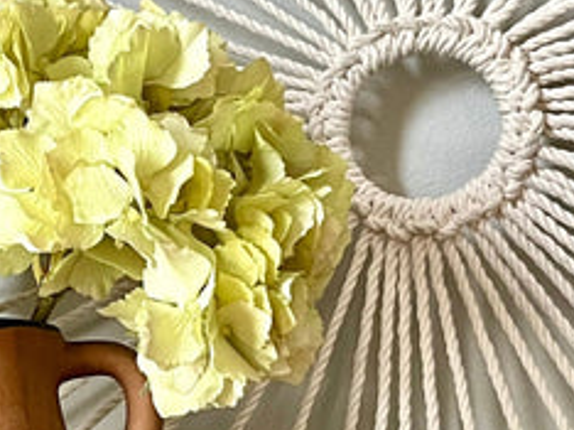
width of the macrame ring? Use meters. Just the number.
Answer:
0.12
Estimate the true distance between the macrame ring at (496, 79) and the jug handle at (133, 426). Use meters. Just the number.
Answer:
0.29
